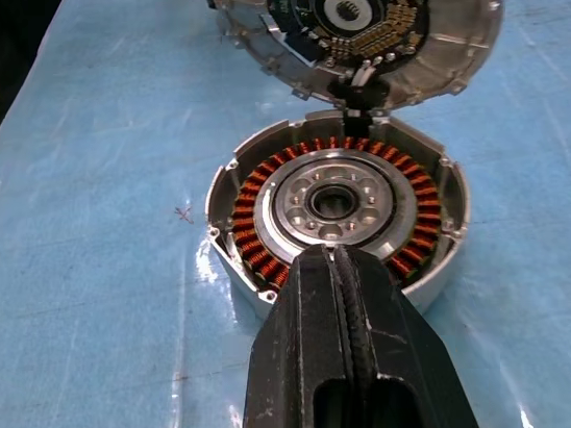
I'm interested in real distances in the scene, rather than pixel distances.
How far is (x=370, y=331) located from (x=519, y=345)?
0.354 ft

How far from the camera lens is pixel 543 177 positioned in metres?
0.187

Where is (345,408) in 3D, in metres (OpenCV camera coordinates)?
(0.009, 0.030, 0.062)

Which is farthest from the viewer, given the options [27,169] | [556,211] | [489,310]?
[27,169]

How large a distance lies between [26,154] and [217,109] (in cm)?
12.1

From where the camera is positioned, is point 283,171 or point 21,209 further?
point 21,209

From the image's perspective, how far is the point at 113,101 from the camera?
0.272 meters

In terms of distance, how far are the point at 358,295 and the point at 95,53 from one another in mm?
318

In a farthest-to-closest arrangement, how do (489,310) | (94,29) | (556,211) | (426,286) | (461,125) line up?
(94,29)
(461,125)
(556,211)
(489,310)
(426,286)

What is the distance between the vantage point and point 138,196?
0.215 meters

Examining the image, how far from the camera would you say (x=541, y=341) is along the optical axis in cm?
14.4

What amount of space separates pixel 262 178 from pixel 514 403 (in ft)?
0.390

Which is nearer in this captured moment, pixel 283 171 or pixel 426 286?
pixel 426 286

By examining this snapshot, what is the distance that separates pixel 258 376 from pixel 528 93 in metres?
0.230

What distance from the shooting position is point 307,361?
0.203 ft

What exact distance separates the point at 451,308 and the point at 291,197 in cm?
7.4

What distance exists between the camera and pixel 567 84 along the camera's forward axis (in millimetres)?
225

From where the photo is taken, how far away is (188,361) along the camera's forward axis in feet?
0.519

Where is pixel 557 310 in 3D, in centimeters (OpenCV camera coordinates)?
(10.0, 3.6, 15.0)

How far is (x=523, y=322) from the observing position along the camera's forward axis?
14.8cm

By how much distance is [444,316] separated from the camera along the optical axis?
6.05 inches

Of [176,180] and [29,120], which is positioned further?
[29,120]

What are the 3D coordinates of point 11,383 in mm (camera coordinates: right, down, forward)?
(-110, 68, 162)
